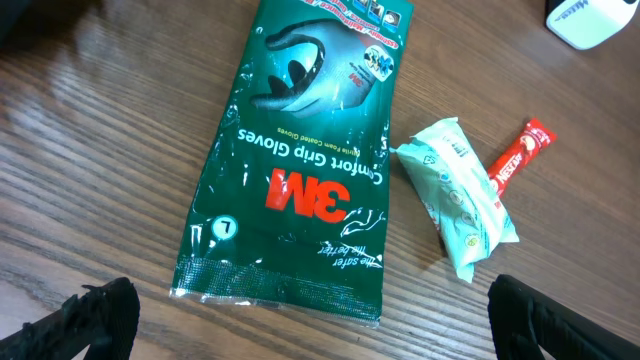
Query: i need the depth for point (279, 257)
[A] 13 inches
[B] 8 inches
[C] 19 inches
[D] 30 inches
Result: B
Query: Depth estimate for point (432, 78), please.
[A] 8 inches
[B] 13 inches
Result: B
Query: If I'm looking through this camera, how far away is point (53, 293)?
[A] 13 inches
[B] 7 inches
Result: B
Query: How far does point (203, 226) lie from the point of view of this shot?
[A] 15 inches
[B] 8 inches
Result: B
